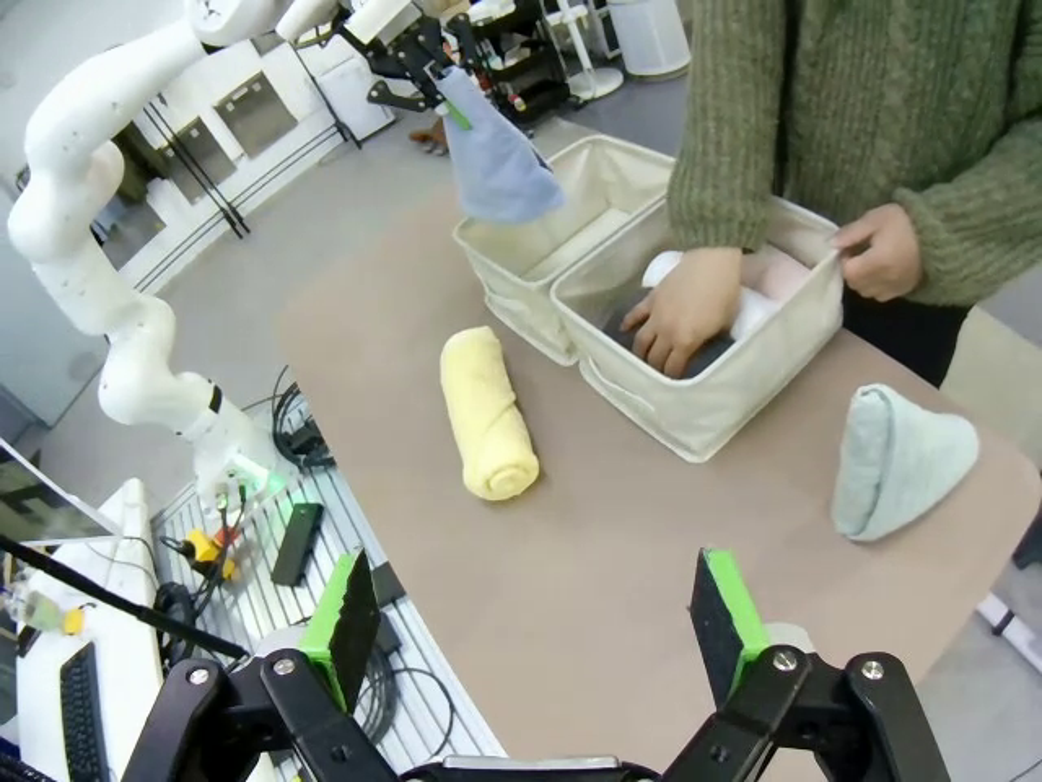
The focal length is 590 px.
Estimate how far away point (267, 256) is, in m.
3.289
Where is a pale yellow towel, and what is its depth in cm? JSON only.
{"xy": [500, 465], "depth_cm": 62.6}
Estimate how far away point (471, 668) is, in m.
0.573
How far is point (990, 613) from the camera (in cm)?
105.2
